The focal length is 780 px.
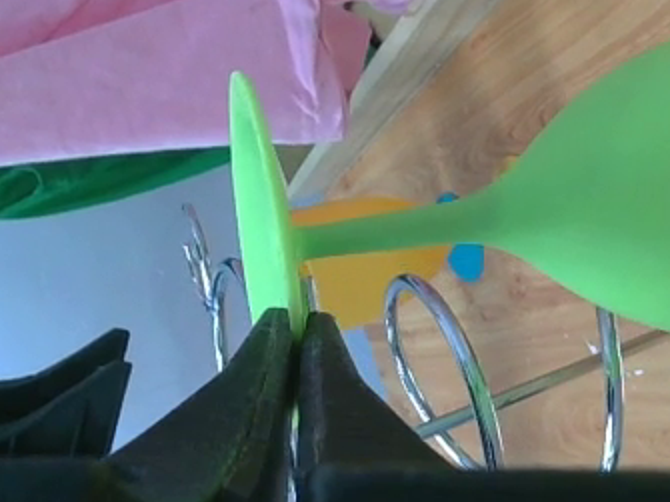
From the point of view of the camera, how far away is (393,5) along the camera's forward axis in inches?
20.54

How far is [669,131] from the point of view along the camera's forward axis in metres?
0.133

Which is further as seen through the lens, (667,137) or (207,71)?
(207,71)

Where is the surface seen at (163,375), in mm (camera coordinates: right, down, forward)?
(-212, 153, 964)

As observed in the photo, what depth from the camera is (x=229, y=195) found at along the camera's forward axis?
1012 millimetres

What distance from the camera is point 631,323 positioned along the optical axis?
0.456 m

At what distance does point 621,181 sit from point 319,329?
0.059m

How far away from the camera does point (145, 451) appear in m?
0.082

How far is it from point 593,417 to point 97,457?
337mm

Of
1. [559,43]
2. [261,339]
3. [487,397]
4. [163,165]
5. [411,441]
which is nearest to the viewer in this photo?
[411,441]

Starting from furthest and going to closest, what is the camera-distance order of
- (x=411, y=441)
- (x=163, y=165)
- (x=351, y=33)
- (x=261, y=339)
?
(x=163, y=165) → (x=351, y=33) → (x=261, y=339) → (x=411, y=441)

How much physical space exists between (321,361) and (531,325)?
0.478 metres

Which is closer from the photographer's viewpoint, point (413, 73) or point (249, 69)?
point (249, 69)

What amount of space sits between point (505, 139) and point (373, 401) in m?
0.452

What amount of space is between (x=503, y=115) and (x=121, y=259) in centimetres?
59.5

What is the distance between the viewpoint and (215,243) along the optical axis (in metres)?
1.000

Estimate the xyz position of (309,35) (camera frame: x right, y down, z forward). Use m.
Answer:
(-0.012, -0.097, 0.348)

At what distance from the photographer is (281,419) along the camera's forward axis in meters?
0.097

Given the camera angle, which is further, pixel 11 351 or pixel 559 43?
pixel 11 351

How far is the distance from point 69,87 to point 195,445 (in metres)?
0.277

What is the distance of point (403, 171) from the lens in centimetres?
70.9

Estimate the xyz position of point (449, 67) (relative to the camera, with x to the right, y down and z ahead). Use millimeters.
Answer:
(84, -136, 571)

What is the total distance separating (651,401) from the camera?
18.05 inches
